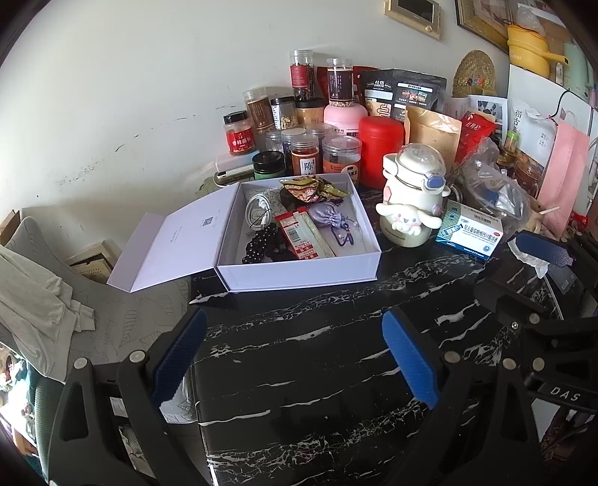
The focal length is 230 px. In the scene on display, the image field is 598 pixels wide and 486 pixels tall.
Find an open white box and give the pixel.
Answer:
(299,267)

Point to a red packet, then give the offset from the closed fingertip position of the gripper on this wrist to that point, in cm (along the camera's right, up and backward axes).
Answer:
[297, 239], offset (0.4, 3.7, -24.8)

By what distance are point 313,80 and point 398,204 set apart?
40.5cm

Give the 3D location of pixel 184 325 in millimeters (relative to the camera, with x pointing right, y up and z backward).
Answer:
(-50, -38, -90)

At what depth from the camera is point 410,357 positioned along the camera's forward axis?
3.03 inches

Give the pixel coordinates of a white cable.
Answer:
(258, 215)

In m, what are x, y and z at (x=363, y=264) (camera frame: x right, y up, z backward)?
(0.092, -0.032, -0.303)

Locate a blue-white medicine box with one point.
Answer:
(469, 233)

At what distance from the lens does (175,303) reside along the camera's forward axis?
26.09 inches

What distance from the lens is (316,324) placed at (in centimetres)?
29.1

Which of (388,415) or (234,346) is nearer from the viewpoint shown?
(388,415)

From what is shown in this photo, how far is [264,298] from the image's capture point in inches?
12.93

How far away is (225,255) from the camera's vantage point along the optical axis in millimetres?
339

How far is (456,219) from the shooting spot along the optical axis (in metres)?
0.32

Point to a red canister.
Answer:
(381, 149)

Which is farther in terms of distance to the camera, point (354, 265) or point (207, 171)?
point (207, 171)

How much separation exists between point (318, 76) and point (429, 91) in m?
0.28

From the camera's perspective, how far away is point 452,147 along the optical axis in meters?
0.37

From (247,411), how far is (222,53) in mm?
702

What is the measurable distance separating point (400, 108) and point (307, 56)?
0.26 m

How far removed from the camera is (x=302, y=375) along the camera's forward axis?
0.796 feet

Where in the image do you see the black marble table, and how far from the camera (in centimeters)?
(318,374), 24.2 centimeters

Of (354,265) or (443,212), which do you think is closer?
(354,265)
